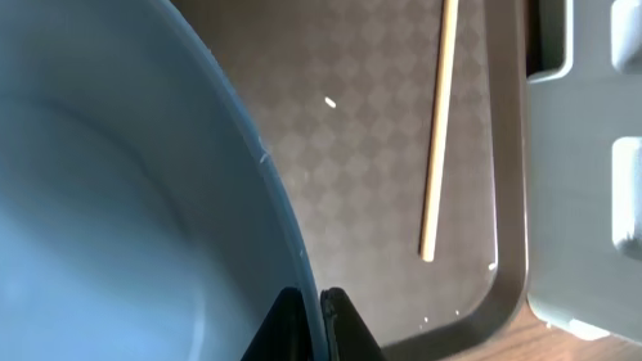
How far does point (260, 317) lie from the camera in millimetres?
114

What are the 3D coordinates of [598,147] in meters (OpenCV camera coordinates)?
(0.147, -0.018, 0.224)

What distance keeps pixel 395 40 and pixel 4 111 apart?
18.0 cm

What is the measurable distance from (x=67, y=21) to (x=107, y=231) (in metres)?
0.062

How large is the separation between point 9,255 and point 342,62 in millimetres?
165

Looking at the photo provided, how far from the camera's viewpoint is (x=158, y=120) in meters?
0.110

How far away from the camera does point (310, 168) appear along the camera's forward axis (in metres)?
0.219

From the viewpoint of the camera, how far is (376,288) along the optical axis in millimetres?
244

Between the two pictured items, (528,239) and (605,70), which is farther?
(528,239)

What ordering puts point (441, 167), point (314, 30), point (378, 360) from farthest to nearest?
point (441, 167), point (314, 30), point (378, 360)

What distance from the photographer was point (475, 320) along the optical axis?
0.269 metres

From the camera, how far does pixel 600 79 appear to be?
0.710ft

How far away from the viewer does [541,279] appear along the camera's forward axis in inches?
10.75

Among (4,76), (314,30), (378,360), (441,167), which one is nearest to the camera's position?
(378,360)

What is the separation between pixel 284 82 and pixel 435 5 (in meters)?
0.098

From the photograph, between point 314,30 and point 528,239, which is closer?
point 314,30

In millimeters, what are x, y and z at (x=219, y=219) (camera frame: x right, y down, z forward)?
(-28, 11, 115)

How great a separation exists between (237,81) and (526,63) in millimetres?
180

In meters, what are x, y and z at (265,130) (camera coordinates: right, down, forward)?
(-0.028, -0.025, 0.208)

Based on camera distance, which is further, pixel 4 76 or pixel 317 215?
pixel 317 215

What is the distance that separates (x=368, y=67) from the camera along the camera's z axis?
22.3 centimetres

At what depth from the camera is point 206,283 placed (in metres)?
0.125

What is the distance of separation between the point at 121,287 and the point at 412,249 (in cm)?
16.6
